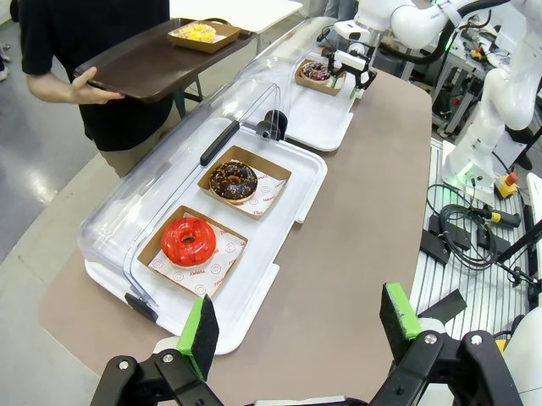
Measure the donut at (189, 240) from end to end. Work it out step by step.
Actual span: about 9.3 cm
Edge pixels: (161, 242), (215, 242)
Span in the image = 215 - 161 = 54 px
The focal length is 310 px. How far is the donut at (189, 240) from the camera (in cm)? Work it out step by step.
Distance = focal length * actual span / span in the image = 310 * 9.3 / 54 = 53.4 cm
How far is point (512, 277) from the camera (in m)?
0.73
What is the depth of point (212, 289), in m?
0.48
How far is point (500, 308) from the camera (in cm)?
67.0
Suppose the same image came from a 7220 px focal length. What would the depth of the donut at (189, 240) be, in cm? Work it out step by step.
Distance = focal length * actual span / span in the image = 7220 * 9.3 / 54 = 1243.4 cm
